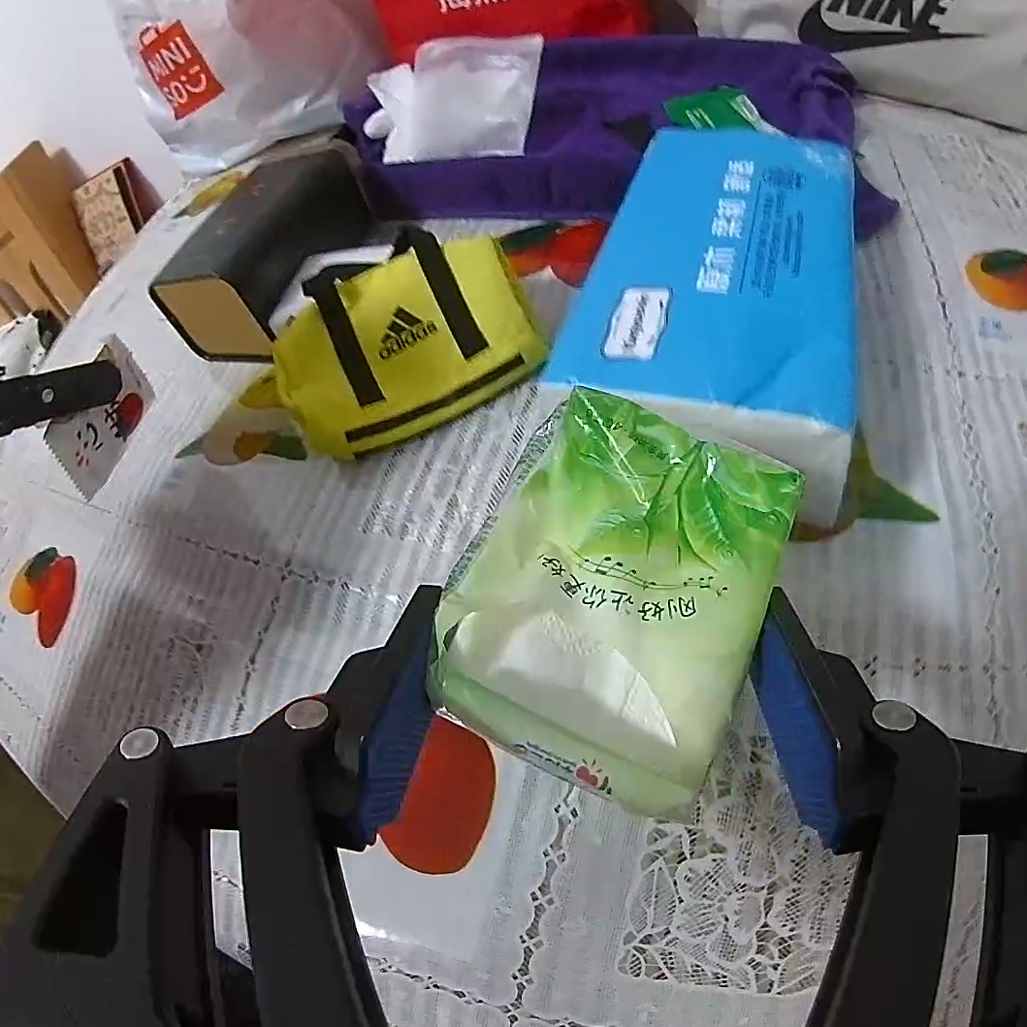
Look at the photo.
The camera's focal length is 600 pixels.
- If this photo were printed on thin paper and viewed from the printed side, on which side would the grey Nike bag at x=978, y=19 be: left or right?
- Right.
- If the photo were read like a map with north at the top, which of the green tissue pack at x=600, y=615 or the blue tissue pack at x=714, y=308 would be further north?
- The blue tissue pack.
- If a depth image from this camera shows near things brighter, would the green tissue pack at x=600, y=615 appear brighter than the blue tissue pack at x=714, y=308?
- Yes.
